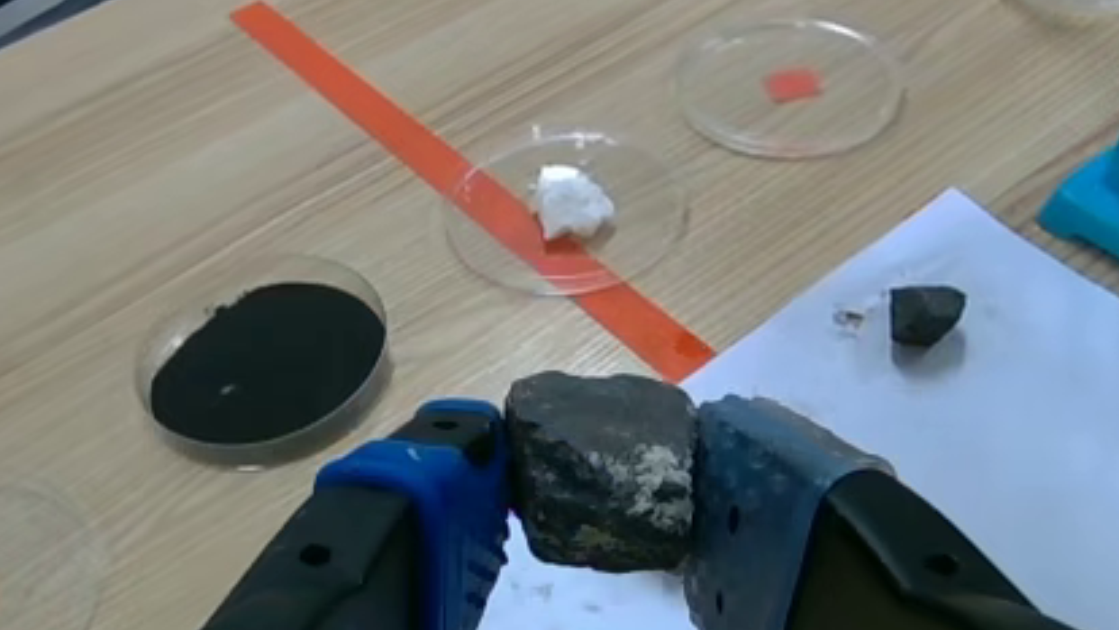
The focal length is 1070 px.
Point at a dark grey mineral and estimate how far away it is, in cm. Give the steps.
Location: (604, 463)
Edge pixels: (601, 377), (601, 569)
Span in pixels = 569 − 377 = 192 px
True span ≈ 2.6 cm
Depth = focal length × true span ÷ span in pixels = 1070 × 2.6 ÷ 192 = 14.5 cm
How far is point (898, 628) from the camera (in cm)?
9.8
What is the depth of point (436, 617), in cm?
12.2
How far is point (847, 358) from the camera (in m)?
0.348
